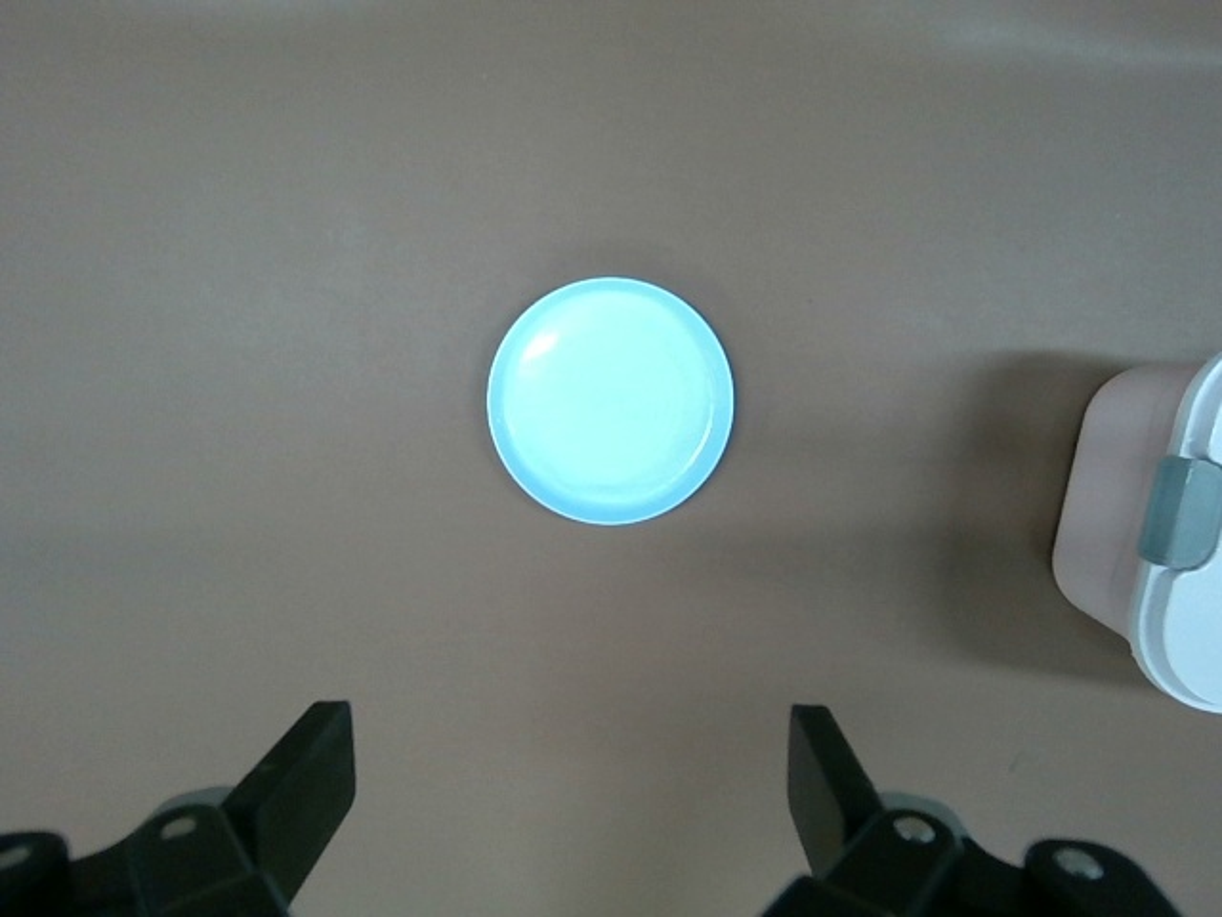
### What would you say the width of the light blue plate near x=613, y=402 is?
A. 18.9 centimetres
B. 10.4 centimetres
A

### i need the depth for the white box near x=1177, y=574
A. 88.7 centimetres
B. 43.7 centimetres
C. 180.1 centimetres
B

